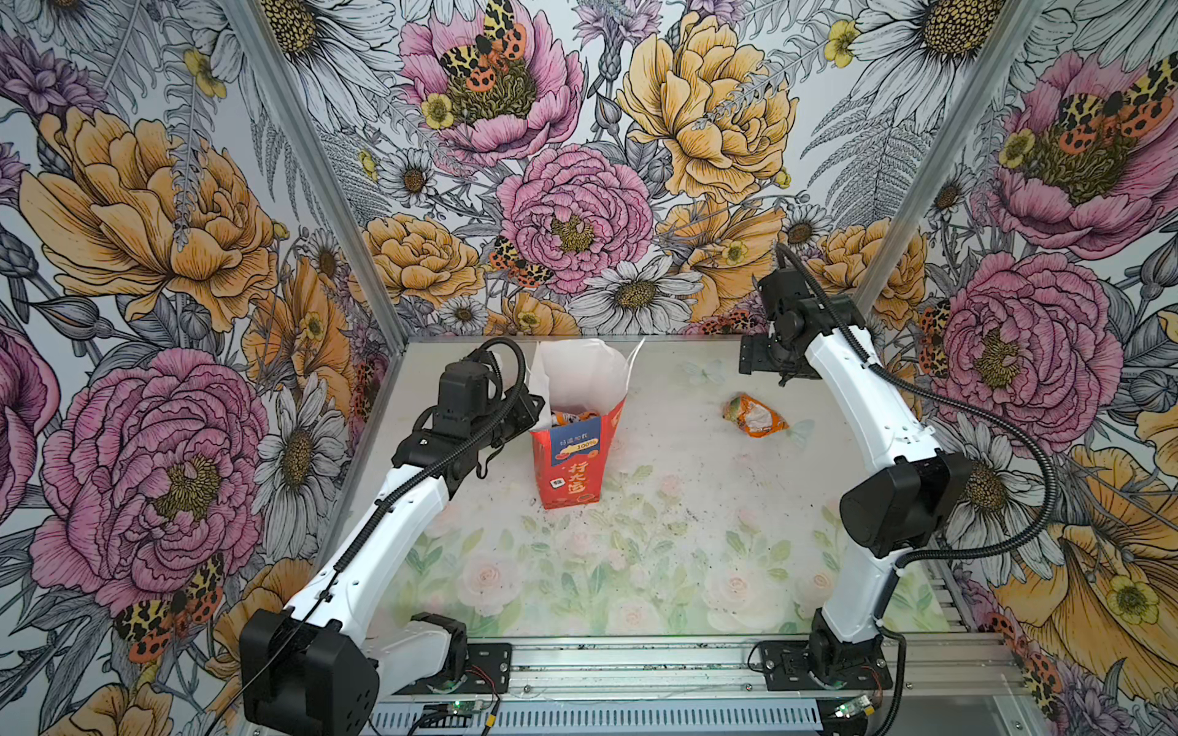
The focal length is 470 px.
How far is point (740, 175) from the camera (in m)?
0.946
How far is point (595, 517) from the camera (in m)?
0.923
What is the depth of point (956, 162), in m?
0.879
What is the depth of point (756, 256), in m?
1.087
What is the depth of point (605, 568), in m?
0.864
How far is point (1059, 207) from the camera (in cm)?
68.7
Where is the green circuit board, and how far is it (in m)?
(459, 709), 0.719 m
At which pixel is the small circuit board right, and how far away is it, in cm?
(845, 710), 72.5 cm
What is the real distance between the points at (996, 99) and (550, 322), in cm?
98.3
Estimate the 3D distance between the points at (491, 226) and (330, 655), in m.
0.858
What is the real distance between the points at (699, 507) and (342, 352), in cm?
83.6
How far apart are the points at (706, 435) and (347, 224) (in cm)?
89.8
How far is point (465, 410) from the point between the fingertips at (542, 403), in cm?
21.7
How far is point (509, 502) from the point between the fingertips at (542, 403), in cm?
26.8
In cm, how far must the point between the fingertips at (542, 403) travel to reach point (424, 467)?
29.1
